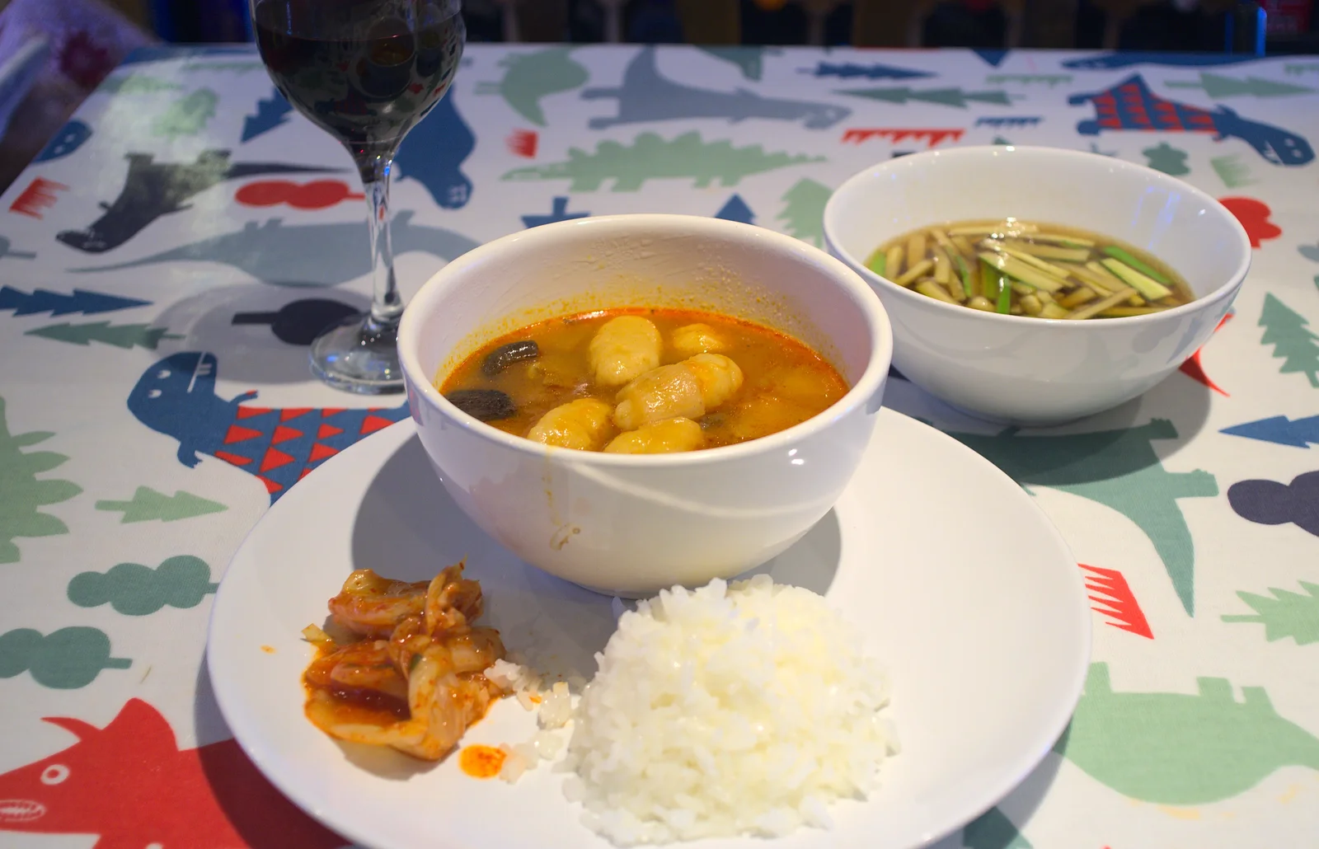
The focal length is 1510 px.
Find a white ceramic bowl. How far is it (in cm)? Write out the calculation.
Location: (644, 492)
Opposite edges: (410, 401), (881, 397)
Size in the image = sqrt((881 - 410)**2 + (401 - 397)**2) = 471 px
Actual size ~ 13.2 cm
Depth = focal length * actual size / size in the image = 1510 * 13.2 / 471 = 42.3 cm
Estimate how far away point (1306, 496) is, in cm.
50.7
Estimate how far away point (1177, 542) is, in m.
0.488
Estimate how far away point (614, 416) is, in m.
0.460
